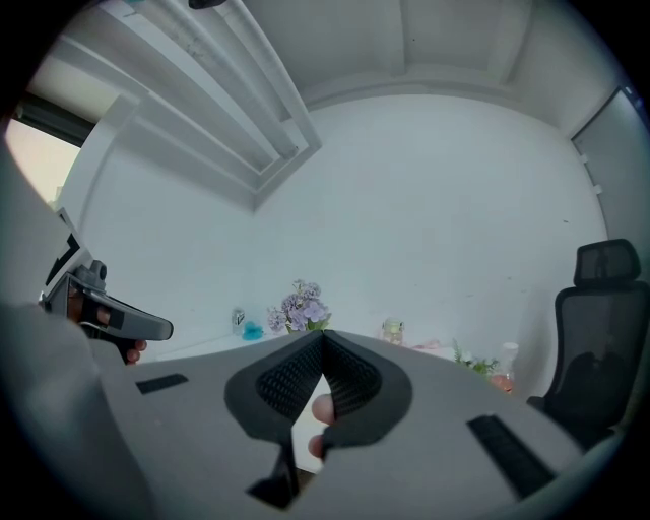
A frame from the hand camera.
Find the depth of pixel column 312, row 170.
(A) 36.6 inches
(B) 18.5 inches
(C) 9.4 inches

A

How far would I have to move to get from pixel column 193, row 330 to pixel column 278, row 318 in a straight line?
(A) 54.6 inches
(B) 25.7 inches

B

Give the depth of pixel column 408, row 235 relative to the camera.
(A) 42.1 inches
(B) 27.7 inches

B

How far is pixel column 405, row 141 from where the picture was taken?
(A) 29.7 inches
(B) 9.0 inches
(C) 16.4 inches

A

